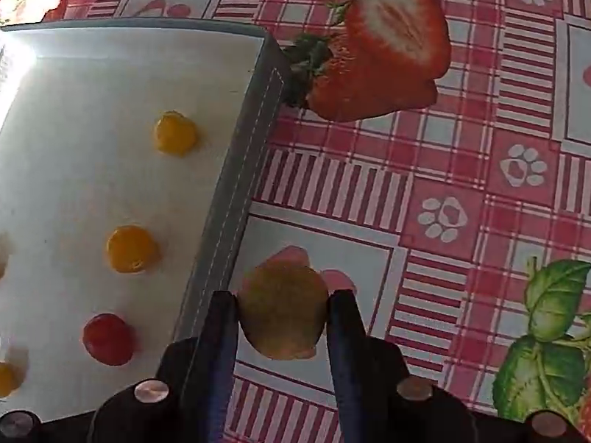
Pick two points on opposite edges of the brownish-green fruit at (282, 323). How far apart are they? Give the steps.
Real size ~ 2.7 cm
Edges: (282, 260), (282, 359)
Apparent size = 359 - 260 = 99 px
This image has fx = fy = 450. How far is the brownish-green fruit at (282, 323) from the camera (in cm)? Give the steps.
Depth = focal length * real size / apparent size = 450 * 2.7 / 99 = 12.3 cm
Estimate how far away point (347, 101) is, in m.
0.192
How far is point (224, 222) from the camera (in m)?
0.172
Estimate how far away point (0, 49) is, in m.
0.253
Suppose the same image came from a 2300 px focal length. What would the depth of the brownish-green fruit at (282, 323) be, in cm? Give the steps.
Depth = focal length * real size / apparent size = 2300 * 2.7 / 99 = 62.7 cm
